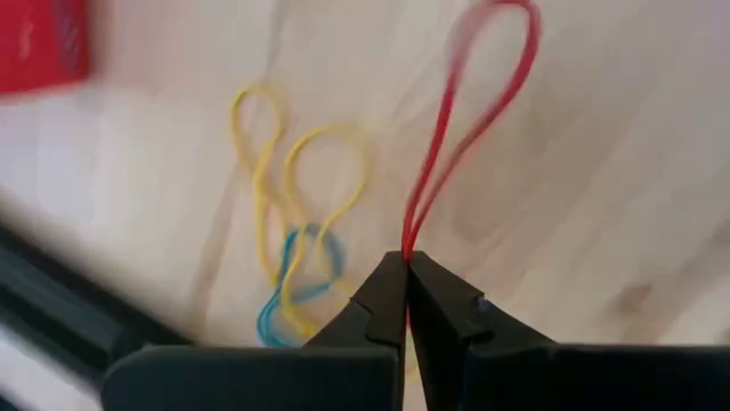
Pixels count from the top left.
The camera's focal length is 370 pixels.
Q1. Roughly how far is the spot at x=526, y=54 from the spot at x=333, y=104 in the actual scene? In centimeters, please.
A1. 7.9cm

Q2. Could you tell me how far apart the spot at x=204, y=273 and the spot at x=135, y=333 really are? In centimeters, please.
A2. 6.5cm

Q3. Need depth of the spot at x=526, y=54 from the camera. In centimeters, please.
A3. 13.5cm

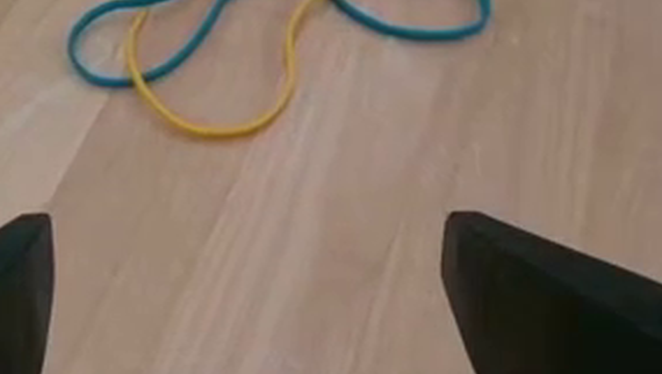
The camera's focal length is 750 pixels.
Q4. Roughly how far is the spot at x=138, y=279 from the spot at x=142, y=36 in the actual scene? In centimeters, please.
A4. 8.4cm

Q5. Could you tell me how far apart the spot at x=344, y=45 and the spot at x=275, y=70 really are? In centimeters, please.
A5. 2.5cm

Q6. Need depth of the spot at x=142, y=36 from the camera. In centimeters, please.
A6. 23.7cm

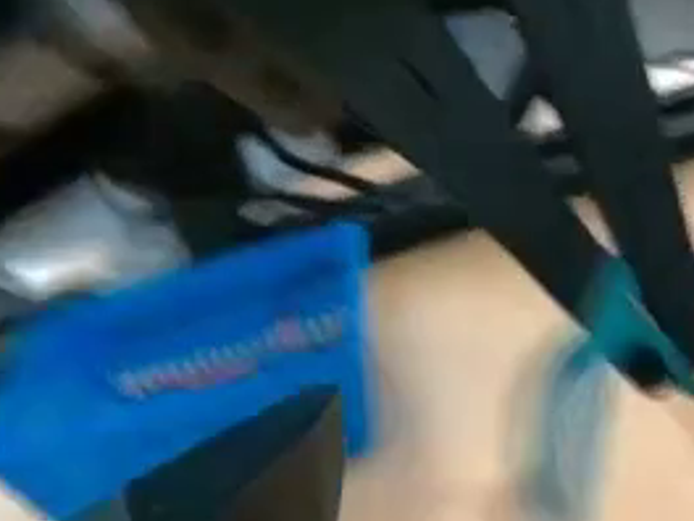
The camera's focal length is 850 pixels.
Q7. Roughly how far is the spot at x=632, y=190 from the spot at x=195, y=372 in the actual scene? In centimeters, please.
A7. 35.5cm

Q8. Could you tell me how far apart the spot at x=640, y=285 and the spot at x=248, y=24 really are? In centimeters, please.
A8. 5.5cm

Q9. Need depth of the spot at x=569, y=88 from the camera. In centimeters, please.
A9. 9.7cm

